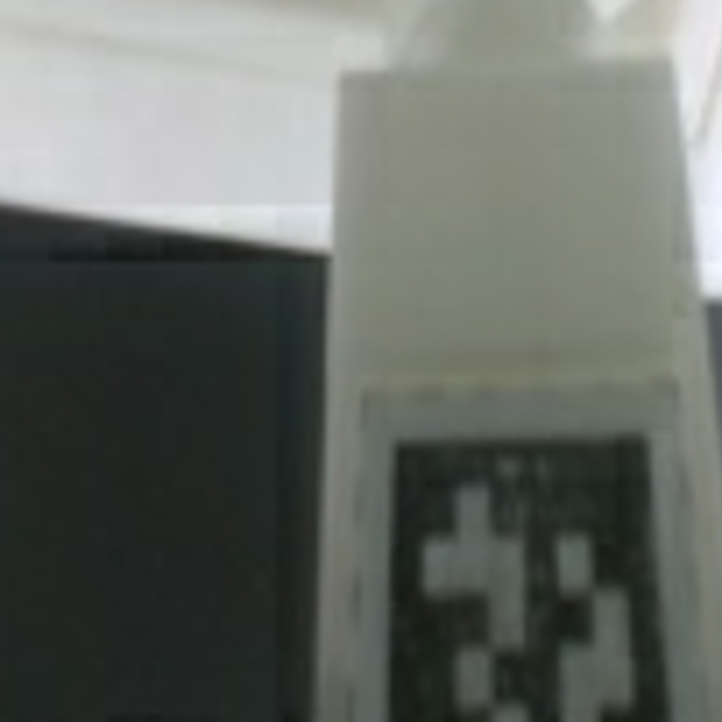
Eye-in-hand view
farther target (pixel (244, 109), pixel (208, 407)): Pixel (208, 407).
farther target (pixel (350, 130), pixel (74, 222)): Pixel (74, 222).
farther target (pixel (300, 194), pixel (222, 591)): Pixel (222, 591).
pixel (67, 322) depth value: 22.8 cm.
